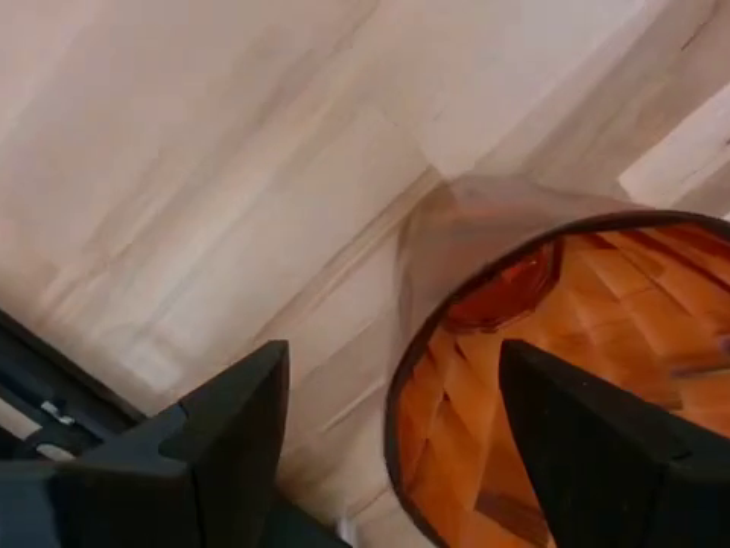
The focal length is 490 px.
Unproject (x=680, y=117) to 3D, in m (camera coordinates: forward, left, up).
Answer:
(0.185, -0.117, 0.058)

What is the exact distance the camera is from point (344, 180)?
0.620 ft

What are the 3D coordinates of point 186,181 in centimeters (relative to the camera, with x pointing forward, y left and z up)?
(18.7, 6.8, 3.5)

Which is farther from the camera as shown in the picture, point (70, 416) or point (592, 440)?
point (70, 416)

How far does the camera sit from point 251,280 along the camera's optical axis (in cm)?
20.2

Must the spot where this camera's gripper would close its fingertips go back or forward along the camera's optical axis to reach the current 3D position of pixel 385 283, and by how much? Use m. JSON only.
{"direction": "forward", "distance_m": 0.095}

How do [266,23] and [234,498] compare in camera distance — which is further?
[266,23]

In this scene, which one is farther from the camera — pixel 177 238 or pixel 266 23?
pixel 177 238

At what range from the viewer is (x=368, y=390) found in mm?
223

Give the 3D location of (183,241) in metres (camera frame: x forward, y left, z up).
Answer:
(0.195, 0.073, 0.013)

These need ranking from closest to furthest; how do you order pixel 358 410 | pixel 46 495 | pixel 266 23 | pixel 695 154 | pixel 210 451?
pixel 46 495 < pixel 210 451 < pixel 266 23 < pixel 695 154 < pixel 358 410

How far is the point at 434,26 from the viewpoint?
0.562 ft

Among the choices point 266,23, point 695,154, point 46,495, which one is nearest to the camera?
point 46,495

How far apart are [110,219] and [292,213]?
2.84 inches

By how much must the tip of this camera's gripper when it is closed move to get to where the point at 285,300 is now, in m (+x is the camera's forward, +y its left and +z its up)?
(0.096, 0.042, 0.009)

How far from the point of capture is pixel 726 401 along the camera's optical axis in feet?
0.378

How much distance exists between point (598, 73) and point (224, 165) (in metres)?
0.141

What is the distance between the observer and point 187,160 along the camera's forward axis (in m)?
0.184

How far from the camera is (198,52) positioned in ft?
0.562

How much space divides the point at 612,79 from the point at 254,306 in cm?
16.2

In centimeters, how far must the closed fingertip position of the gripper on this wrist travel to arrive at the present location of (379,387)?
11.7

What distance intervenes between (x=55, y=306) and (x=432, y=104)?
6.84 inches

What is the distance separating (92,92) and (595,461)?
191 mm

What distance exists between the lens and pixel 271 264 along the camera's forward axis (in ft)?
0.656

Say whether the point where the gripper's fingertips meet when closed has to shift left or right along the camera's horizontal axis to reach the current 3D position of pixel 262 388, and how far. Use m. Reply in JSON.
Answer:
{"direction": "left", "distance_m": 0.025}

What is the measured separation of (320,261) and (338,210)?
0.022 meters

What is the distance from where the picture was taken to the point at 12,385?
0.201 metres
